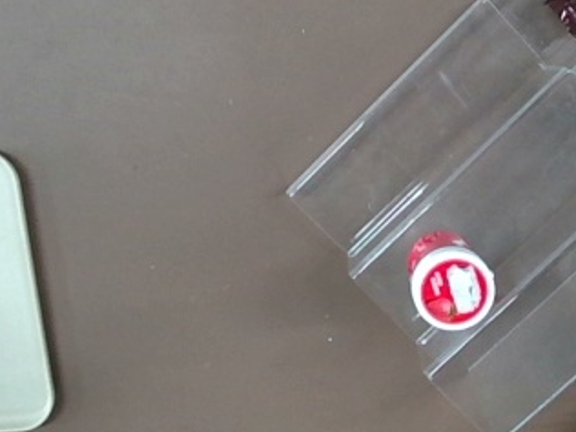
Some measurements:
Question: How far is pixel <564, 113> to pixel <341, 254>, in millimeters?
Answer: about 223 millimeters

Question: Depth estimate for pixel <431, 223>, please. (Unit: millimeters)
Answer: about 606 millimeters

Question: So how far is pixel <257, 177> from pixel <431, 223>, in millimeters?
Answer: about 153 millimeters

